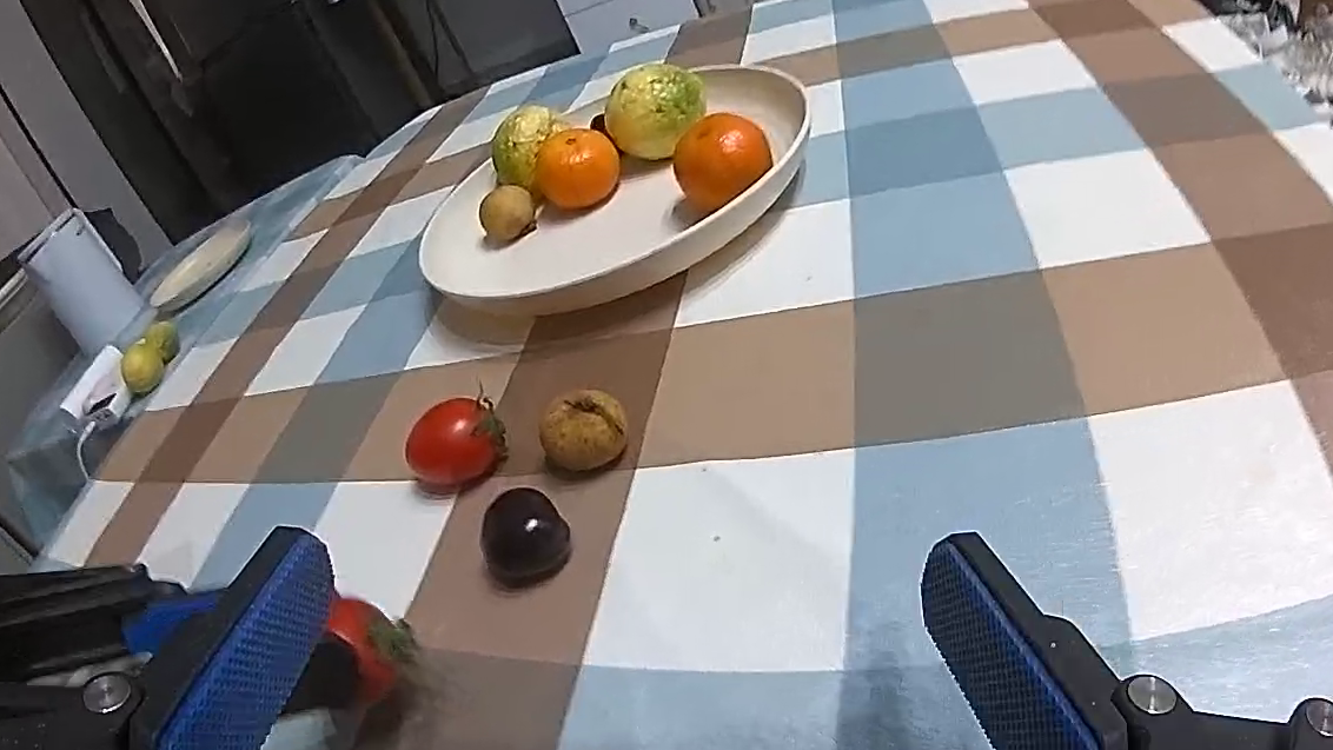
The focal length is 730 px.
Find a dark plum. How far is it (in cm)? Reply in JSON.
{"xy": [525, 532], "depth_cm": 19.6}
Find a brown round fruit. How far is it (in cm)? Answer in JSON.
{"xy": [582, 430], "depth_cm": 21.7}
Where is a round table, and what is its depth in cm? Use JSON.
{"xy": [1121, 293], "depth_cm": 19.0}
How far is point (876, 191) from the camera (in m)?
0.284
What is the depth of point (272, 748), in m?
0.183
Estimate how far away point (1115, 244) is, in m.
0.206
